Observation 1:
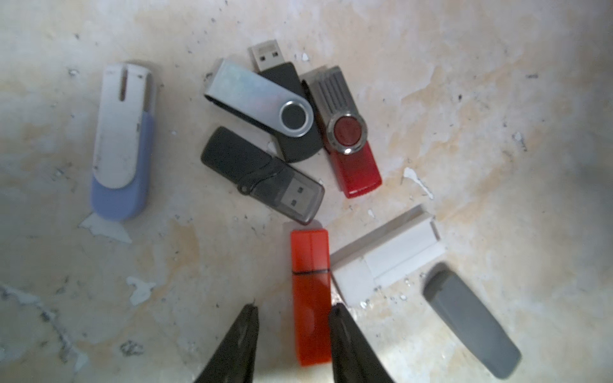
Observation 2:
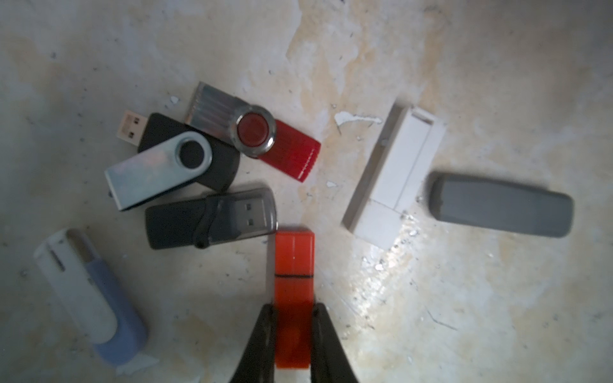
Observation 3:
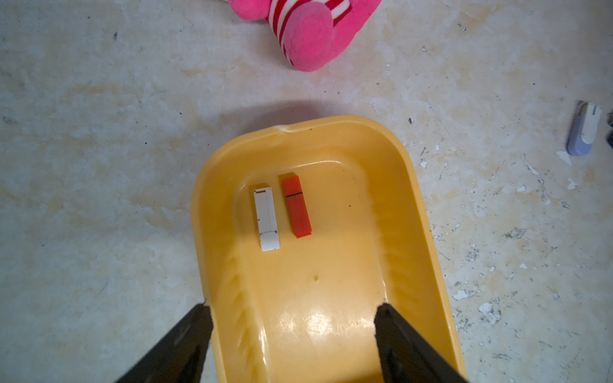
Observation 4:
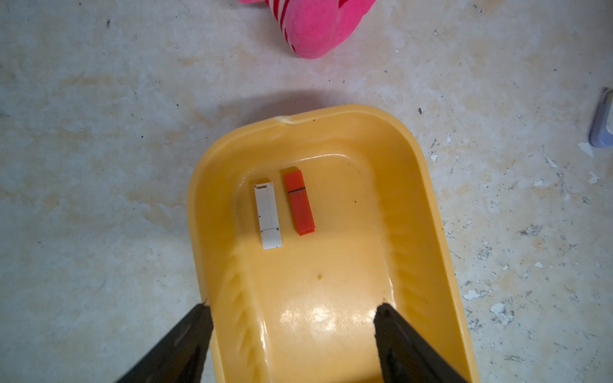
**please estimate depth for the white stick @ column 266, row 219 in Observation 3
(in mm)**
202 mm

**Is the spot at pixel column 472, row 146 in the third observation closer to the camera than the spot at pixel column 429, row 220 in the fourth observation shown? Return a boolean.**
false

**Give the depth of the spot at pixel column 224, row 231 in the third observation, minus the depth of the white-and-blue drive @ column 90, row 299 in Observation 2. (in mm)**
96 mm

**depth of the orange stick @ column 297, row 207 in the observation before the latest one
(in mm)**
206 mm

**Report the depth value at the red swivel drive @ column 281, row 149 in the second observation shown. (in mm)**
81 mm

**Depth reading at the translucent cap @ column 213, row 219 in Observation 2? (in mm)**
82 mm

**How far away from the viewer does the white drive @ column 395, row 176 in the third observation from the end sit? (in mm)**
88 mm

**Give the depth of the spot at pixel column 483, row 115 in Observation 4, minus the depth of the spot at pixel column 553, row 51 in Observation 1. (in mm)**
109 mm

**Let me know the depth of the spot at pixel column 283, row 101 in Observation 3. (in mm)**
226 mm

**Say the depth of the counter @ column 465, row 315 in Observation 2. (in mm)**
93 mm

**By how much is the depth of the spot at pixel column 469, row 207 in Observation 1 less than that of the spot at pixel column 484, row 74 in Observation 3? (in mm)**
134 mm

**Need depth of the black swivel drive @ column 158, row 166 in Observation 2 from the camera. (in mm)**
80 mm

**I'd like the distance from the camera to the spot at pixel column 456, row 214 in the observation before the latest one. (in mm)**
223 mm

